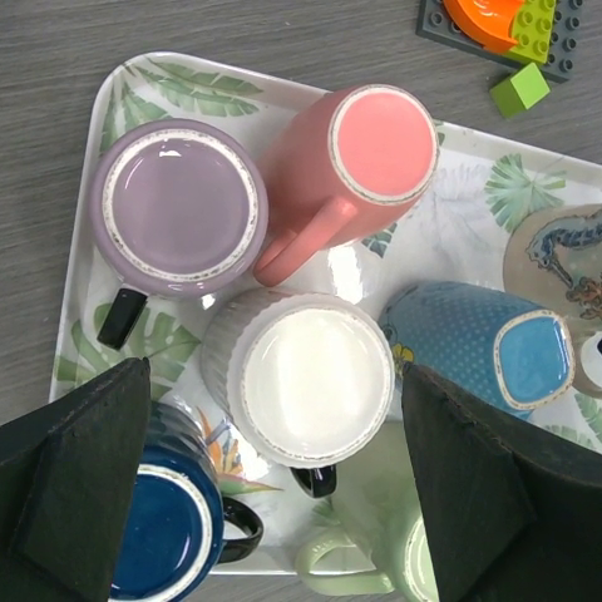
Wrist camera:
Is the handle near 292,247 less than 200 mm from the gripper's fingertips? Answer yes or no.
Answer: yes
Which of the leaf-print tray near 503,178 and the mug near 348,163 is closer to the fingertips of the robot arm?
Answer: In the comparison of the leaf-print tray and the mug near 348,163, the gripper's nearest is the mug.
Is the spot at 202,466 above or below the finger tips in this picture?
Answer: In the picture, the spot at 202,466 is below the finger tips.
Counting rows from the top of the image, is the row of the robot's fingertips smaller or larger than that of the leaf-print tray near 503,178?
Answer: The row number is larger for the robot's fingertips.
